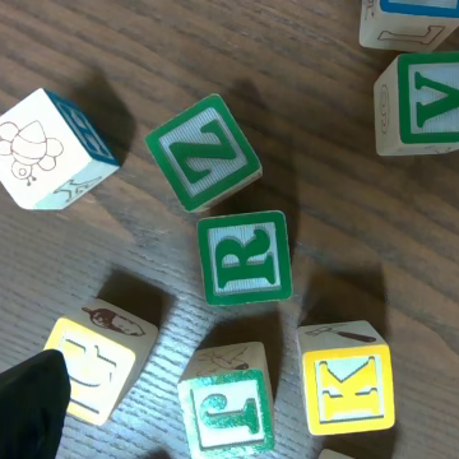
Query: After rotating the image a quarter turn to the left, would the green-framed cube at x=242, y=240 sit above or below the block at x=47, y=154?
Result: above
Query: If the robot pushed the green-framed cube at x=242, y=240 sideways toward the block at x=47, y=154, would it push to the right or left, as seen by the camera?
Result: left
Query: In a NumPy image array indexed as img[row, col] with row 0 at the top, is the row index of the green-framed cube at x=242, y=240 larger than that of the block at x=47, y=154?
Result: yes
